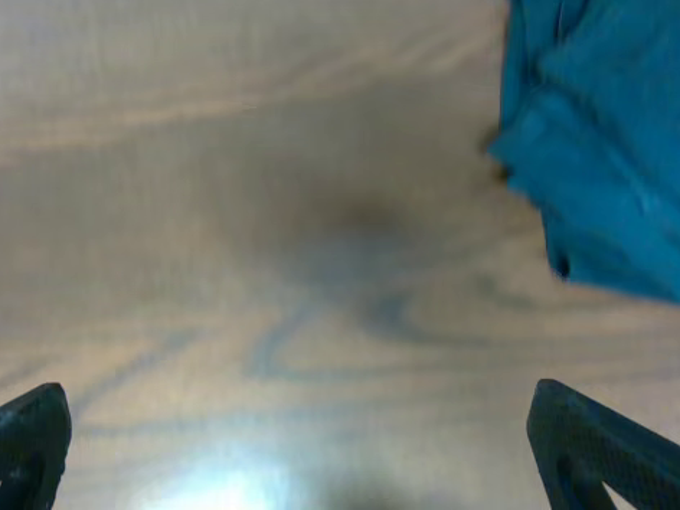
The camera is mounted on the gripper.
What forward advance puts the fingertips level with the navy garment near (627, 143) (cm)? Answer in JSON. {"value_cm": 23}
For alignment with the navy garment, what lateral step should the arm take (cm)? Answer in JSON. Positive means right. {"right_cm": 22}
